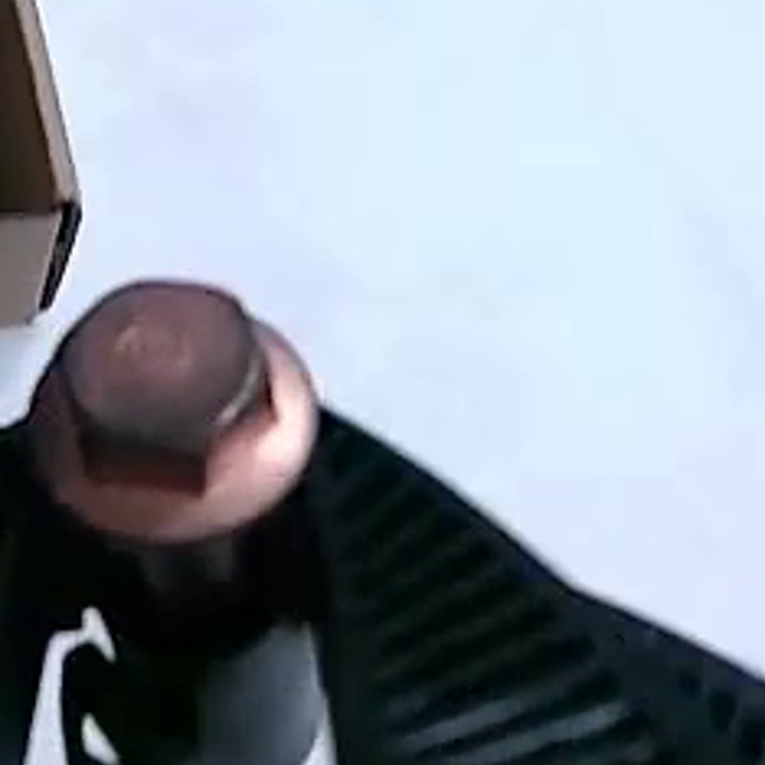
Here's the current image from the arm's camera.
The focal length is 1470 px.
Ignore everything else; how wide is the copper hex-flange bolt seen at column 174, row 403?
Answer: 20 mm
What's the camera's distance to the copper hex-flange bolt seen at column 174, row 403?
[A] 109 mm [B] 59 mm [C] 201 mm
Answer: A
